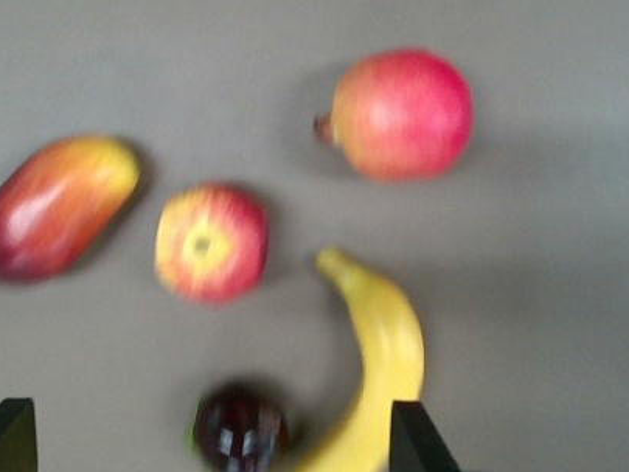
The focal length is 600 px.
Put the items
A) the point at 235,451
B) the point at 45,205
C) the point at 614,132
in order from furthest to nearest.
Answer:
the point at 614,132, the point at 235,451, the point at 45,205

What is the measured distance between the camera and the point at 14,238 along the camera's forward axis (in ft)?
1.107

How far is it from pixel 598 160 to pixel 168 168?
26.9cm

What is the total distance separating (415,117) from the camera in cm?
31.3

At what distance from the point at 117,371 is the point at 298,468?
13.7 cm

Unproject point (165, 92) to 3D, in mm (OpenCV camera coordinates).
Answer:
(-97, -93, 380)

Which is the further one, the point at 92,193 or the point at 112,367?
the point at 112,367

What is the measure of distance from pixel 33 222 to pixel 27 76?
11.0 cm

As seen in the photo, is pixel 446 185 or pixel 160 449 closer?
pixel 446 185

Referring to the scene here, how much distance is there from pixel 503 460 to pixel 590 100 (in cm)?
23.6

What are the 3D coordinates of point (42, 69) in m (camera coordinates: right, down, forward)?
(-0.180, -0.111, 0.377)

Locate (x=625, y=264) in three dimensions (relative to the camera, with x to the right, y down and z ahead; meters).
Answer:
(0.191, 0.017, 0.396)

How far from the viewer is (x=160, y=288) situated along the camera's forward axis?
1.307 ft

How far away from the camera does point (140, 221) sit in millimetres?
392

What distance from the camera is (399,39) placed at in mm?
376

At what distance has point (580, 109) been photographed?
38.2 centimetres

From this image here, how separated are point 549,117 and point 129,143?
265 millimetres

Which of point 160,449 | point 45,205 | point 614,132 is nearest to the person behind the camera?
point 45,205

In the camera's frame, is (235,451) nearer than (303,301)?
Yes

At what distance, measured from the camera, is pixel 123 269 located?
39.6cm

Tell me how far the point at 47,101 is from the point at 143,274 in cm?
13.2

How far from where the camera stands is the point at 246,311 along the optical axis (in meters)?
0.401

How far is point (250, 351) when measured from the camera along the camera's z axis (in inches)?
15.94
